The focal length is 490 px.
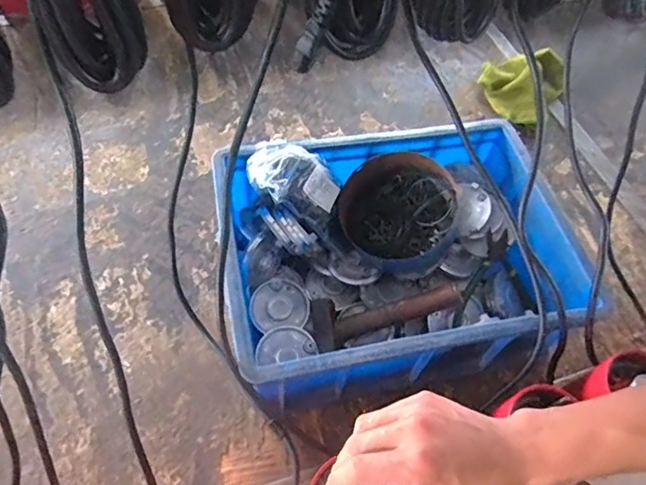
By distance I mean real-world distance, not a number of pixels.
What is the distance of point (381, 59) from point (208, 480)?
0.769 m

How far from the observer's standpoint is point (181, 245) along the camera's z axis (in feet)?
2.260

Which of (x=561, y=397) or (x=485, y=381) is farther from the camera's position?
(x=485, y=381)

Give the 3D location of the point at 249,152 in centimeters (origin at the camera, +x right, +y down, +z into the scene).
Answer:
(-8.9, -11.0, 59.4)

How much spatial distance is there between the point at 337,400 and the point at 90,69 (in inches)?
17.08

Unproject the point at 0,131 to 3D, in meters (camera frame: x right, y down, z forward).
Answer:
(-0.536, -0.185, 0.810)

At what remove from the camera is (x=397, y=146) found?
2.115 ft

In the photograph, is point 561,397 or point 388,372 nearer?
point 561,397

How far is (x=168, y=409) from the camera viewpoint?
0.575 meters

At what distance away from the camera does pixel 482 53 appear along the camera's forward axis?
982 mm

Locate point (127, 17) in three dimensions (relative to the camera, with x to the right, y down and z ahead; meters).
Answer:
(-0.136, -0.157, 0.339)

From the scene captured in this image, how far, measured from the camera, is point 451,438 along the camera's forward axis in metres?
0.345

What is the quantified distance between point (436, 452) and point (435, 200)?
36.6cm

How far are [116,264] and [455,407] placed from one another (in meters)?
0.499

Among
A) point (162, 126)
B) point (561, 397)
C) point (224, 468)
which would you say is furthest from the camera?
point (162, 126)

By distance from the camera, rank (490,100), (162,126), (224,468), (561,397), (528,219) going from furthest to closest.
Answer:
1. (490,100)
2. (162,126)
3. (528,219)
4. (224,468)
5. (561,397)

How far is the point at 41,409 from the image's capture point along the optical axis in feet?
1.870

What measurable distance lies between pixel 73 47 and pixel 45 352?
0.416m

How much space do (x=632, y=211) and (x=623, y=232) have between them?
0.048 m

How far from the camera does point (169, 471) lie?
1.765 feet

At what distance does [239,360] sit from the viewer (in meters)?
0.459

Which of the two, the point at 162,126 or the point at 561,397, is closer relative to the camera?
the point at 561,397

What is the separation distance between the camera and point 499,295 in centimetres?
61.3
